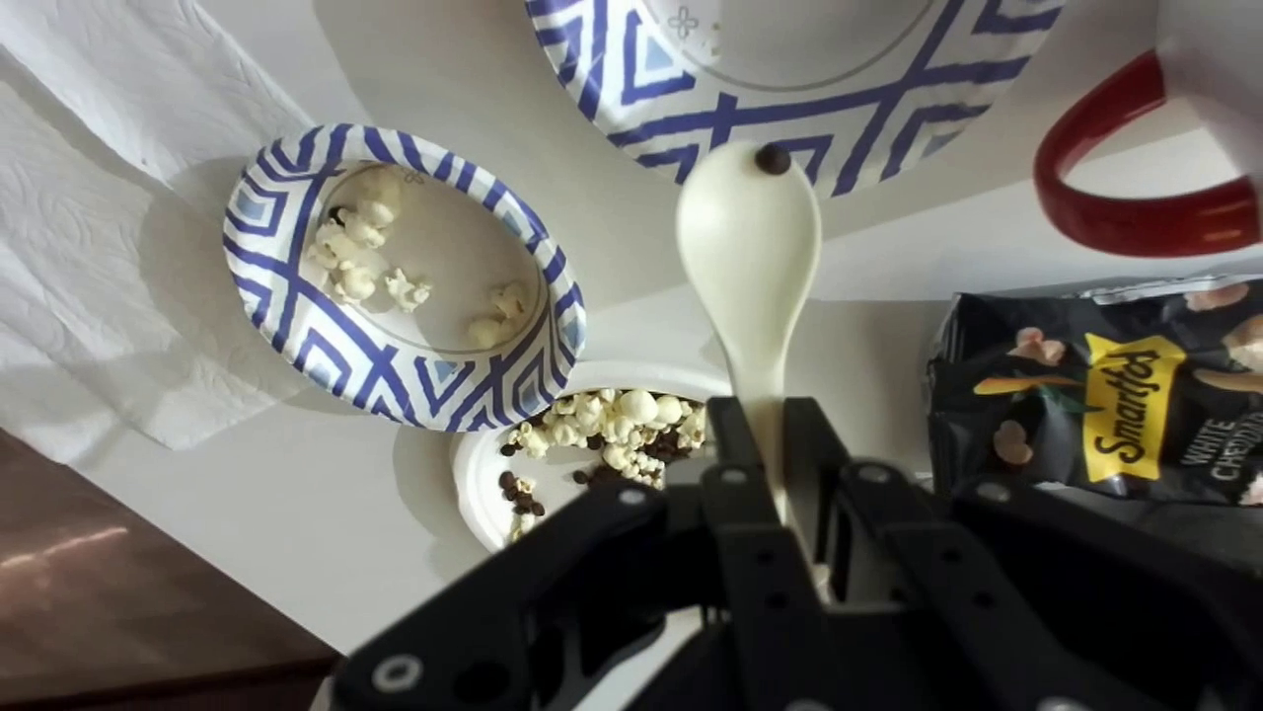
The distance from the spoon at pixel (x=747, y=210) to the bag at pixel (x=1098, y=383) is 19 cm.
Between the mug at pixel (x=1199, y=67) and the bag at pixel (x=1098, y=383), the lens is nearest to the mug.
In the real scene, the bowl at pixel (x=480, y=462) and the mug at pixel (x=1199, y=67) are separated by 34 cm, point to point.
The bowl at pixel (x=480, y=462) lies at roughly 40 cm from the camera.
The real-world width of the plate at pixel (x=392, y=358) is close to 15 cm.
